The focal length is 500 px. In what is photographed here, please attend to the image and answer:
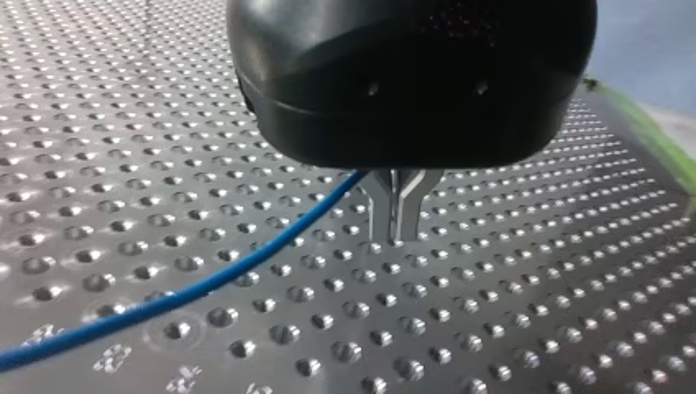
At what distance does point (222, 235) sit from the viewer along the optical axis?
193 millimetres

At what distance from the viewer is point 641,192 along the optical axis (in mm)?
341

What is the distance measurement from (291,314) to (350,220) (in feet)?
0.225

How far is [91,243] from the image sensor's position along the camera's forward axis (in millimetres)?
170

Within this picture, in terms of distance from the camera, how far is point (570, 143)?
0.404 metres

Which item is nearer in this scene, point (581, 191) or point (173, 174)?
point (173, 174)

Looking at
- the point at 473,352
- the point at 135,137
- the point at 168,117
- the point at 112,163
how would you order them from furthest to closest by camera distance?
the point at 168,117, the point at 135,137, the point at 112,163, the point at 473,352

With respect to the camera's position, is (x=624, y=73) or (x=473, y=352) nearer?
(x=473, y=352)

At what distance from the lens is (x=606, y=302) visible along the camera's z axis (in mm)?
212

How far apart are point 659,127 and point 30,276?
0.582 metres

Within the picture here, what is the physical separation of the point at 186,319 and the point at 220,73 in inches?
9.92

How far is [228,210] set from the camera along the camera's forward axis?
0.688ft

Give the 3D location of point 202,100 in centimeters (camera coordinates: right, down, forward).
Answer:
(-9.2, -6.8, 30.4)

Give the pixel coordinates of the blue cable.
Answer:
(206, 284)

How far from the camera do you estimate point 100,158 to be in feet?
0.719

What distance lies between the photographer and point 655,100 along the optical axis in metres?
0.833

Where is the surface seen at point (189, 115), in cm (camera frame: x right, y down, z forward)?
(-9.2, -5.4, 28.0)

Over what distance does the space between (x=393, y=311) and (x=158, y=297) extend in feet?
0.255
